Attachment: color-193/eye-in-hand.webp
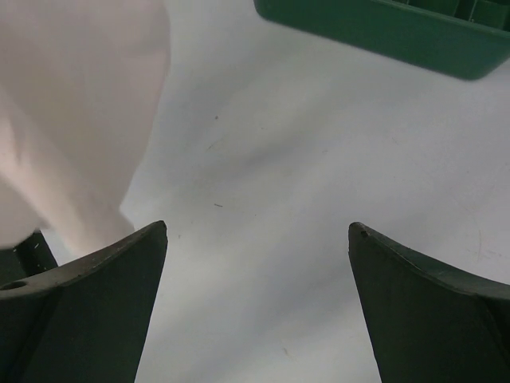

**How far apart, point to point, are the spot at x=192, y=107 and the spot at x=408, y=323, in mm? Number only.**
347

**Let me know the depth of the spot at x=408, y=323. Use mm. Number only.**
89

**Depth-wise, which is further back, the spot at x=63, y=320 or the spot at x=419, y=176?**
spot at x=419, y=176

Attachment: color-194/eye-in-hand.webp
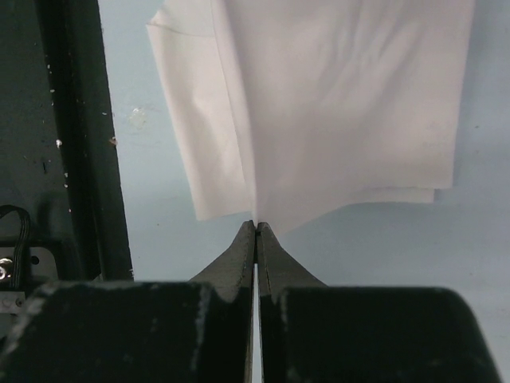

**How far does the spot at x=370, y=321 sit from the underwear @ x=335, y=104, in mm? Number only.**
165

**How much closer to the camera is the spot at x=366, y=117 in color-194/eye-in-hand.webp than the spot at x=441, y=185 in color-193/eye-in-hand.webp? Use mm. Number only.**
151

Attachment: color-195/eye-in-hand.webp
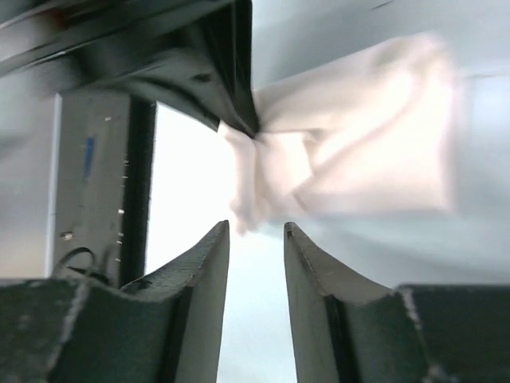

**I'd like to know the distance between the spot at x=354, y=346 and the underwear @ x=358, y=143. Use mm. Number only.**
136

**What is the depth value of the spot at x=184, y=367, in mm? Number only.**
70

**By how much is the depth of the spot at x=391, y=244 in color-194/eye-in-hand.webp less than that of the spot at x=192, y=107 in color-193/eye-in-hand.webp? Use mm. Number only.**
185

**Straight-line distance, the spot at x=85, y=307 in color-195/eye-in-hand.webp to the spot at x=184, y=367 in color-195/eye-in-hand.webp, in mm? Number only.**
46

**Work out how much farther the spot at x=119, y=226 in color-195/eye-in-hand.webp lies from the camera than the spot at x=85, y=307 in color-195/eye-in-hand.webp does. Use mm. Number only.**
250

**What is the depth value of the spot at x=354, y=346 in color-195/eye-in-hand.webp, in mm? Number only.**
51

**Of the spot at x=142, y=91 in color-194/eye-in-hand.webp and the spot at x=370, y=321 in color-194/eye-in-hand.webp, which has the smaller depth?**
spot at x=370, y=321 in color-194/eye-in-hand.webp

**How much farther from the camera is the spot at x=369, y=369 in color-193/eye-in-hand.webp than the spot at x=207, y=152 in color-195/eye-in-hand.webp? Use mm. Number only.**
71

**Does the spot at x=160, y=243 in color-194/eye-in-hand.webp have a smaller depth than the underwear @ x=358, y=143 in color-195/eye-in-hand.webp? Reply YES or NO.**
NO

